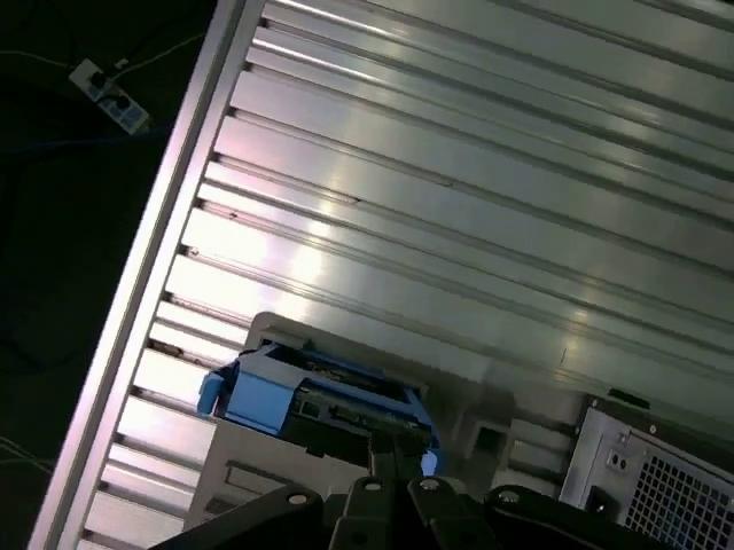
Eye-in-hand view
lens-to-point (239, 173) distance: 37 centimeters
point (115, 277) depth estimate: 120 centimeters
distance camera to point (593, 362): 37 centimeters
